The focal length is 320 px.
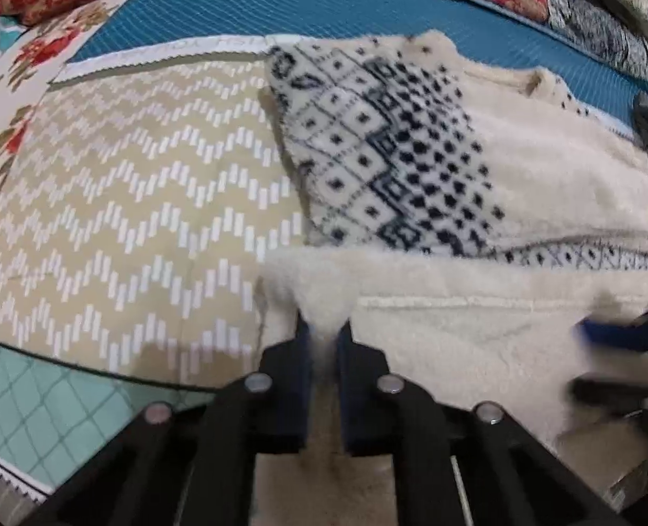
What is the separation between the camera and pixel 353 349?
0.100m

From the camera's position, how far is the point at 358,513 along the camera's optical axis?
11.0 cm

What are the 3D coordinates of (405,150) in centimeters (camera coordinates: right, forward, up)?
(4.8, 17.6, 6.5)

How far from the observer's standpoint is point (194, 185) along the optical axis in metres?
0.176

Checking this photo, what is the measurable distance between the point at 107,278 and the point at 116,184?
0.064 meters

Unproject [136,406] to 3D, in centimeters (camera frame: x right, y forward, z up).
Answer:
(-8.9, 12.4, -7.0)

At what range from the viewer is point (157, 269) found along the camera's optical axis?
153 mm

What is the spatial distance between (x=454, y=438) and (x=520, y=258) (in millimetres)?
140

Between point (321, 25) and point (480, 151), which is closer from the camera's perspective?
point (480, 151)

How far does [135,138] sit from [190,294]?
12.6 centimetres

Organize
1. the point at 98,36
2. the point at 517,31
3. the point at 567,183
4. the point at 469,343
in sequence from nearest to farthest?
the point at 469,343
the point at 567,183
the point at 98,36
the point at 517,31

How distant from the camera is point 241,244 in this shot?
16.5cm

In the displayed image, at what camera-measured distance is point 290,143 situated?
0.588ft

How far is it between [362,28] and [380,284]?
0.305 metres

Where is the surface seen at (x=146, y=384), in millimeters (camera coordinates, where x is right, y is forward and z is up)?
(-85, 130, -60)

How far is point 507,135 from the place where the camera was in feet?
0.587

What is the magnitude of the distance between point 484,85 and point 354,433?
0.838 feet

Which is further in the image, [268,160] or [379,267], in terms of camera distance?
[268,160]

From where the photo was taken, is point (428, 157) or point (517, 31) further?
point (517, 31)

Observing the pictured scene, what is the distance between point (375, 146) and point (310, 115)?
0.140ft

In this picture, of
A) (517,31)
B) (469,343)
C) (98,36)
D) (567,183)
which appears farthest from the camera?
(517,31)

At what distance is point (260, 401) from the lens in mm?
76

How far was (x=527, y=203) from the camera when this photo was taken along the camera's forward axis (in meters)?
0.163
